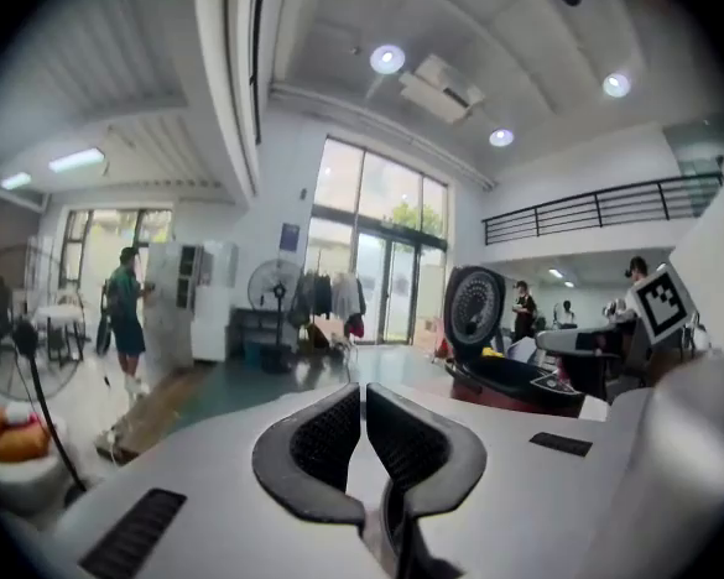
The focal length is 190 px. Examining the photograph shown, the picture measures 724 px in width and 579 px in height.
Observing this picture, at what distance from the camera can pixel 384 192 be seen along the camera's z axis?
393.8 cm

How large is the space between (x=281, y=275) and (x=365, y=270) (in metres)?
1.672

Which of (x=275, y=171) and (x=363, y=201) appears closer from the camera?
(x=275, y=171)

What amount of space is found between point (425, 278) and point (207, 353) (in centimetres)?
443.7

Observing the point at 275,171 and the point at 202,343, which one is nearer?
the point at 202,343

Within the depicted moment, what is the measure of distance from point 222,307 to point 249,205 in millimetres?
1658

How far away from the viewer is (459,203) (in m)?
4.507

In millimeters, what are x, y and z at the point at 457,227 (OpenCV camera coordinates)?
(2466, -1626, 4448)

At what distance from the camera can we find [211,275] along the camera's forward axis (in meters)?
2.218

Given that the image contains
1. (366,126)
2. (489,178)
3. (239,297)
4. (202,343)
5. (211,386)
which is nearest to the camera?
(211,386)

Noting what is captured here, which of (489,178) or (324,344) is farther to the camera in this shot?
(489,178)

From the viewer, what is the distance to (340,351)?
2958 millimetres

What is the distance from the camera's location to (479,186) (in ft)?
15.625

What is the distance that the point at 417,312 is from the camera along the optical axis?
428.1 cm

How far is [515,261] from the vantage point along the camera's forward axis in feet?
13.265

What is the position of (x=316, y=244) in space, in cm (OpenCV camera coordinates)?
(-84.2, -83.7, 335.8)

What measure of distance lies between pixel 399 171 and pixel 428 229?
1612 mm

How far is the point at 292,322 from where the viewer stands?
270.5 centimetres

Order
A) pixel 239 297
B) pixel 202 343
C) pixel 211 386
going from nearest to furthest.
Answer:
pixel 211 386 < pixel 202 343 < pixel 239 297

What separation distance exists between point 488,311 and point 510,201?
218.12 inches

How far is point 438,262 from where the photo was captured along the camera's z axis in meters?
4.557

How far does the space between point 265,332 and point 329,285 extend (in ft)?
4.092

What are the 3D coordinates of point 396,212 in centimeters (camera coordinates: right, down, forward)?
(78.8, -176.2, 406.2)
